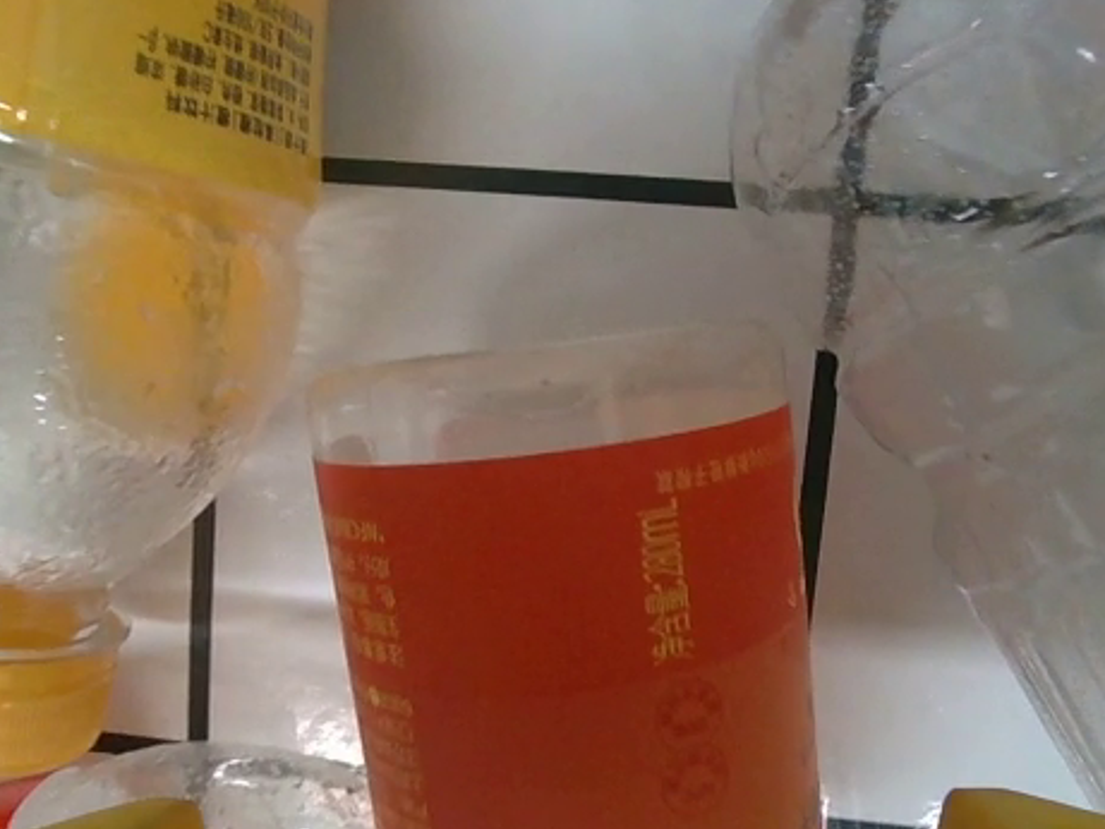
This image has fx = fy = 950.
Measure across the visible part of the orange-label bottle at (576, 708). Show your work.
True span ≈ 5.2 cm
Edge pixels: (361, 730), (812, 685)
Apparent span = √((812 − 361)² + (730 − 685)²) = 453 px
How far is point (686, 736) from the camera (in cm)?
9.7
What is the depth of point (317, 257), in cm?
15.2
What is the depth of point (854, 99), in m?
0.141
